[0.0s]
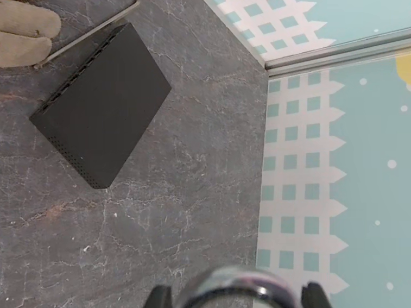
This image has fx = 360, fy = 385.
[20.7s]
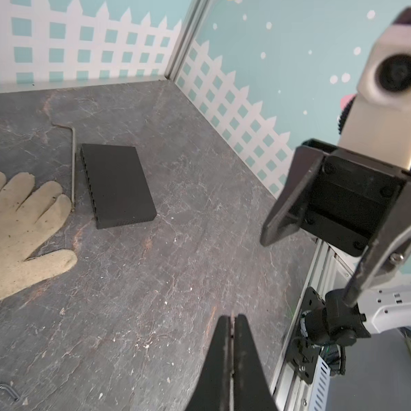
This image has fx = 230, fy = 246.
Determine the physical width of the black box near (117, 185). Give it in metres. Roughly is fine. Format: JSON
{"value_m": 0.10}

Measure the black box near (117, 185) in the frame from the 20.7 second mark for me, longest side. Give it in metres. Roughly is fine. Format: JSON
{"value_m": 0.16}

